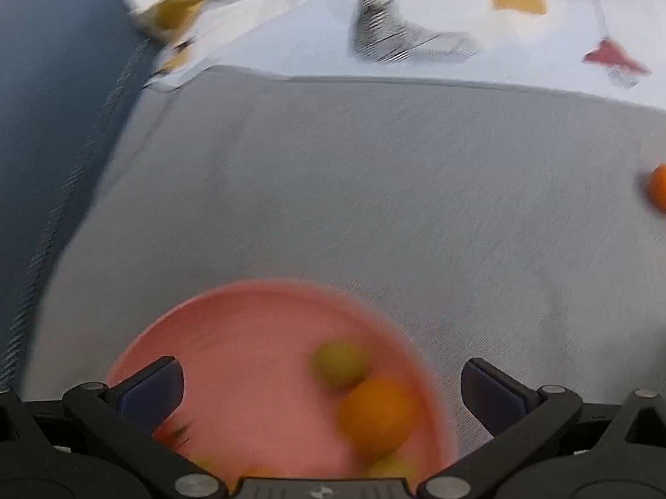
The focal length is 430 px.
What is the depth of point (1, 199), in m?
0.228
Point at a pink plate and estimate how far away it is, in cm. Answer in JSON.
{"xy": [245, 326], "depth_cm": 24.4}
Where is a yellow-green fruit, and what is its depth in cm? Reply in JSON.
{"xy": [339, 361], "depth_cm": 21.9}
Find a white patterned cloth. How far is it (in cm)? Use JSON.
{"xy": [450, 5], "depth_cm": 37.5}
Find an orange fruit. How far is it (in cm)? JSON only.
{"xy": [377, 417], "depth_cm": 19.2}
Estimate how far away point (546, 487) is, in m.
0.055
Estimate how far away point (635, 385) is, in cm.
20.1
